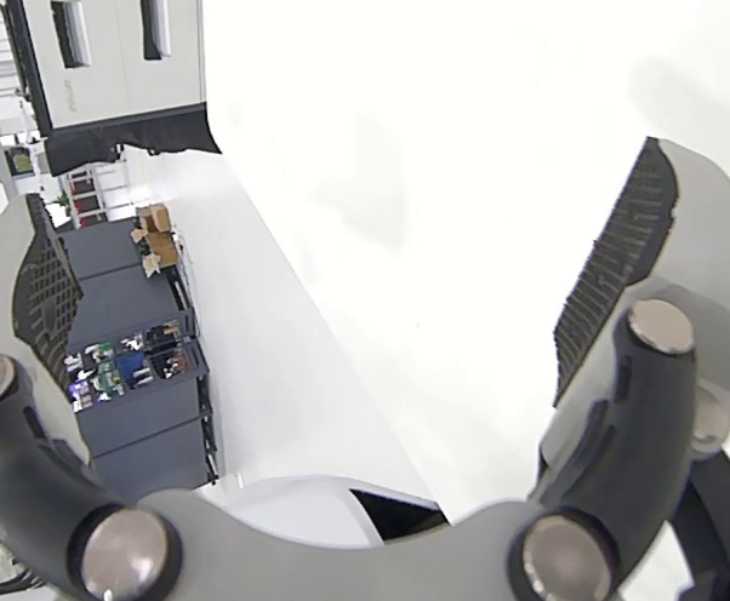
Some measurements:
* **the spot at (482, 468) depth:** 40.5 centimetres
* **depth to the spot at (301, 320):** 309.9 centimetres
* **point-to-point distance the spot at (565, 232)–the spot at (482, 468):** 19.5 centimetres
